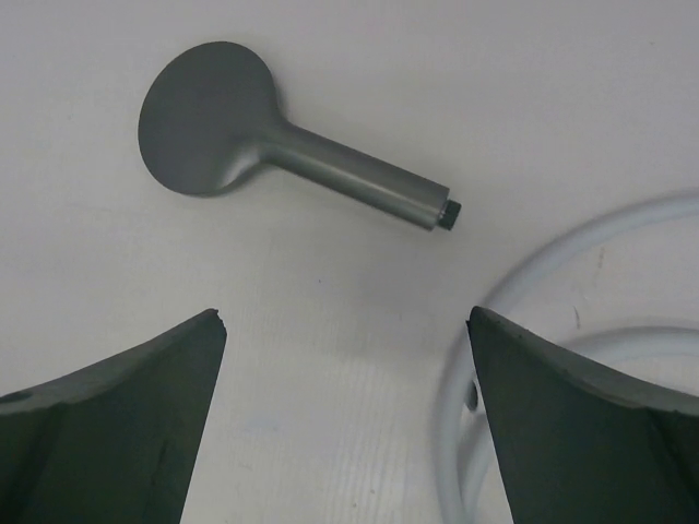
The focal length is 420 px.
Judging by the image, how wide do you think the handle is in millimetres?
31 millimetres
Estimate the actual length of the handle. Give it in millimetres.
141 millimetres
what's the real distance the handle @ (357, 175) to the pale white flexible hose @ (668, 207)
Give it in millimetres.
220 millimetres
